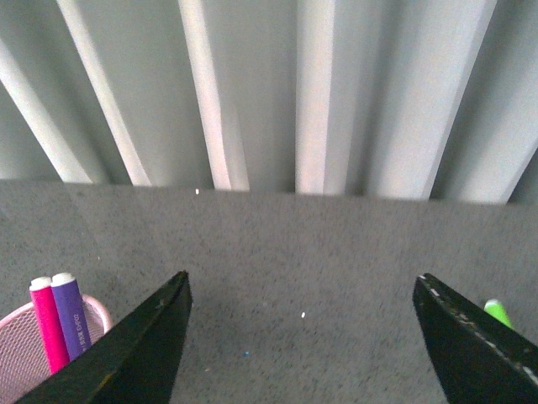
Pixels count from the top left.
1. If the image is split into two equal columns numbered 0 and 1 from the left, which holds the pink pen seen at column 42, row 295, column 1 or column 0?
column 0
2. If a spotlight crossed the photo starting at the left edge, would it light the purple pen seen at column 68, row 299 before or after lighting the centre?
before
